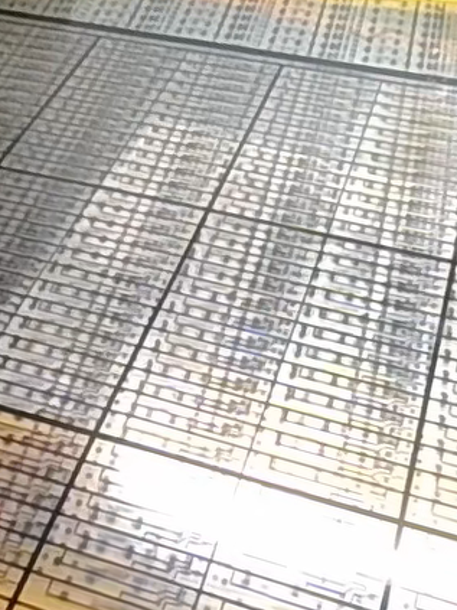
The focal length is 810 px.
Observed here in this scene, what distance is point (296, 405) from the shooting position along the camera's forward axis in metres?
0.332

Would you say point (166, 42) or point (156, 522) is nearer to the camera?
point (156, 522)

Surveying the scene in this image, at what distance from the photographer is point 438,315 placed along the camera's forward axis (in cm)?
36.1

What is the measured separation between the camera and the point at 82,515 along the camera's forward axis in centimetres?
30.5

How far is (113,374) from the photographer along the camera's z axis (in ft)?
1.129

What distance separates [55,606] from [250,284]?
0.161 m

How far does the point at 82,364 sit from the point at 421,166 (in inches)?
8.18

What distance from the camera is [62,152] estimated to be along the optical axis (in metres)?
0.445

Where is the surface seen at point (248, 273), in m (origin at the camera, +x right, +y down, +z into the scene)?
(0.009, -0.015, 0.381)

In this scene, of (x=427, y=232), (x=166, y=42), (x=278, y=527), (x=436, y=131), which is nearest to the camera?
(x=278, y=527)

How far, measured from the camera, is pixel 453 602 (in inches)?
10.95

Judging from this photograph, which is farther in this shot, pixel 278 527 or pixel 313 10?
pixel 313 10

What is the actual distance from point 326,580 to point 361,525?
0.078 feet

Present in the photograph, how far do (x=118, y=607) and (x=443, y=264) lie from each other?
0.209 m

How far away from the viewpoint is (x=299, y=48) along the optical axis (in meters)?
0.508

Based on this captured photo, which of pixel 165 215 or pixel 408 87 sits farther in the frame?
pixel 408 87

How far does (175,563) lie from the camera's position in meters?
0.292

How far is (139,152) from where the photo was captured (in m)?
0.442

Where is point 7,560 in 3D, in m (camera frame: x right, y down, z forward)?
(-0.079, 0.091, 0.296)

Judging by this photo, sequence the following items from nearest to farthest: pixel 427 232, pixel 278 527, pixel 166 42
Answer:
pixel 278 527 → pixel 427 232 → pixel 166 42

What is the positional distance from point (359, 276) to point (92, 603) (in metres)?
0.184

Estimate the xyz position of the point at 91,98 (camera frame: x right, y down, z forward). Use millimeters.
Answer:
(-81, -123, 478)

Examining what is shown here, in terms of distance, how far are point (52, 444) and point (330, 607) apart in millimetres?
123
